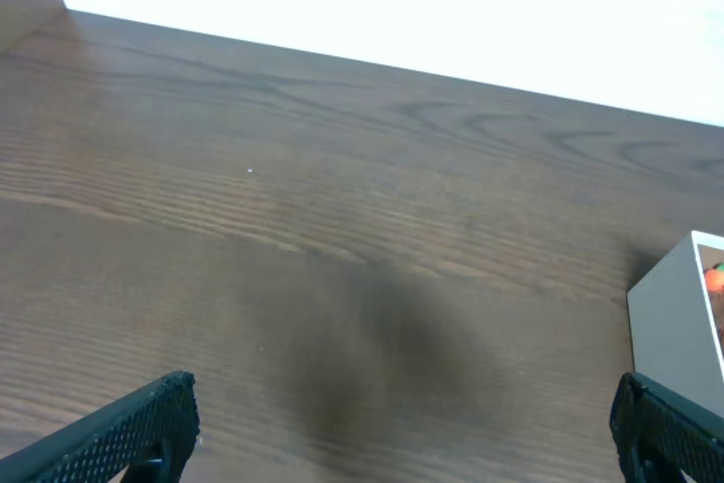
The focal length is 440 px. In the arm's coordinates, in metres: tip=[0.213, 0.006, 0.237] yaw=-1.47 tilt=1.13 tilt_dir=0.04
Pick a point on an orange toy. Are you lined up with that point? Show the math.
Orange toy: pixel (719, 274)
Going straight down, the gripper lands: below the picture
Error right in the picture ≈ 0.294 m
Error up in the picture ≈ 0.174 m
Picture right, in the arm's axes = (cos(yaw), sin(yaw)) = (cos(-1.47), sin(-1.47)) = (0.101, -0.995)
Picture up, in the arm's axes = (-sin(yaw), cos(yaw)) = (0.995, 0.101)
Move = error right · picture right + error up · picture up = 0.294 · (0.101, -0.995) + 0.174 · (0.995, 0.101) = (0.203, -0.275) m
Goal = tip + move = (0.213, 0.006) + (0.203, -0.275) = (0.416, -0.269) m
Length of the move = √(0.203² + (-0.275)²) = 0.342 m
Lined up (within 0.02 m)? 0.342 ≥ 0.02, so no
